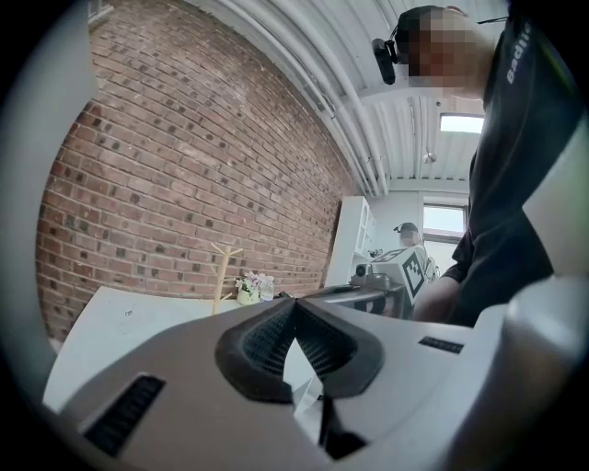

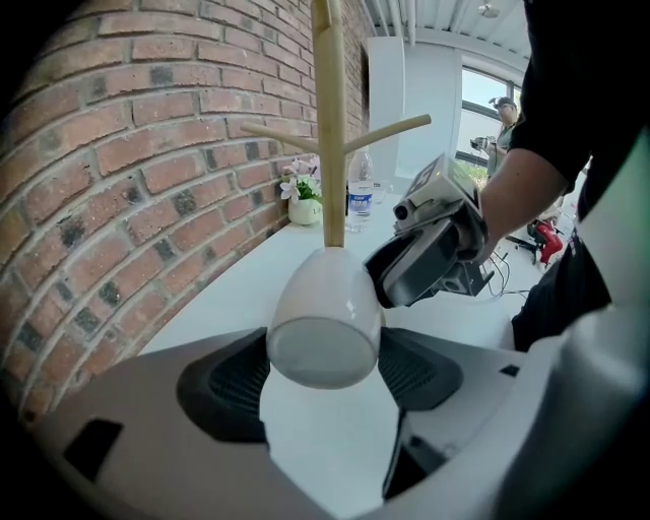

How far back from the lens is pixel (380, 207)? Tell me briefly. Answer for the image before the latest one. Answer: 2.59 m, roughly.
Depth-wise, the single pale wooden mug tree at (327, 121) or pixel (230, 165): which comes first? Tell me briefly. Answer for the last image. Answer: Looks like the single pale wooden mug tree at (327, 121).
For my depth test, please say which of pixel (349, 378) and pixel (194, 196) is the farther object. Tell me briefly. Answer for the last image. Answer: Pixel (194, 196) is further.
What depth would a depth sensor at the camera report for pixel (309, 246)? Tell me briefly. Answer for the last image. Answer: Its depth is about 0.39 m.
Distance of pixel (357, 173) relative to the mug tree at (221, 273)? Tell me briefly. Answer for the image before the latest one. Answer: I'd say 2.49 m.
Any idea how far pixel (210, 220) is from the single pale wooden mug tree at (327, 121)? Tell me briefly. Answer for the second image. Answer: Around 0.30 m, point to point.
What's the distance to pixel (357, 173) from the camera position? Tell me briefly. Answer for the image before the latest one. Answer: Maybe 2.19 m.
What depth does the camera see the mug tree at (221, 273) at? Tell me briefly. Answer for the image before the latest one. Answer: I'd say 0.45 m.
